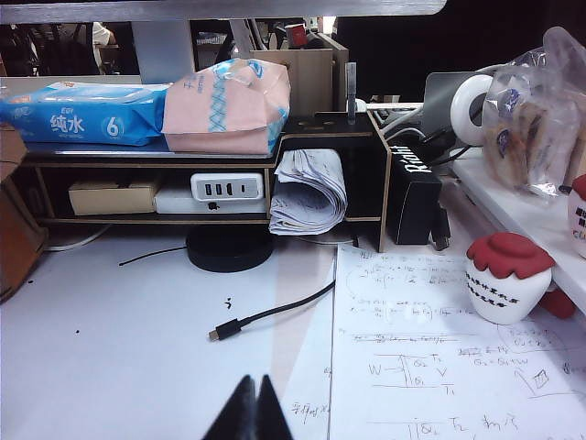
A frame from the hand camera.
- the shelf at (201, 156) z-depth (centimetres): 44
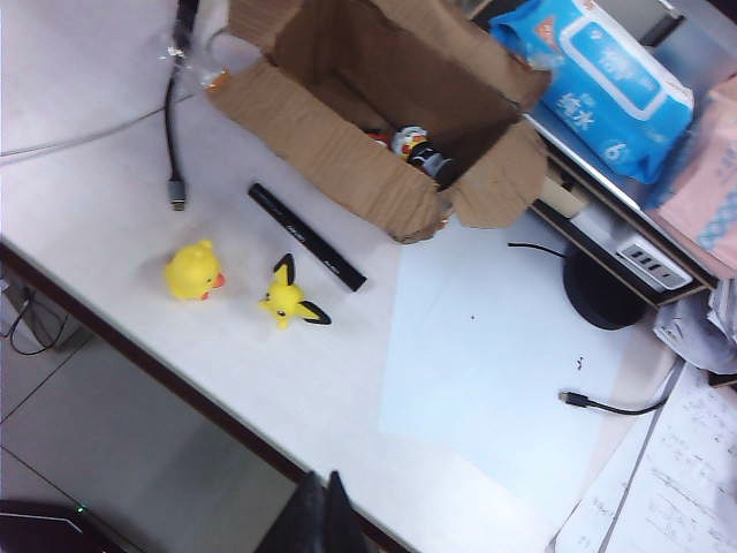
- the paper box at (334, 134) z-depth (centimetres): 41
